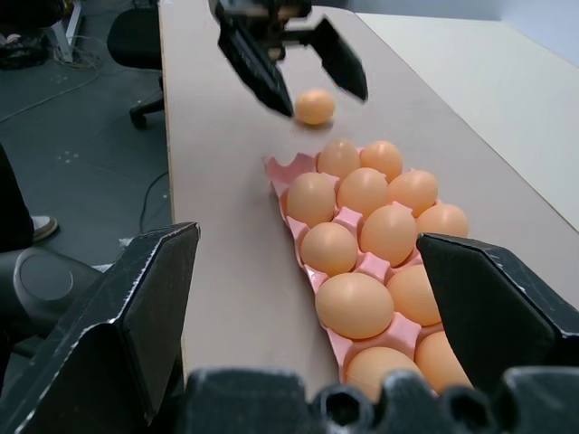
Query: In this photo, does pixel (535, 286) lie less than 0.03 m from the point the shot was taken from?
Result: Nope
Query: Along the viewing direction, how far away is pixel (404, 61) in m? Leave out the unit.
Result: 0.606
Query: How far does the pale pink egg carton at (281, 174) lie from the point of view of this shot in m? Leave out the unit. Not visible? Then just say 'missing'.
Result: 0.323
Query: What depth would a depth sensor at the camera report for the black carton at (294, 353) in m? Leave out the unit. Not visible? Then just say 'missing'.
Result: missing
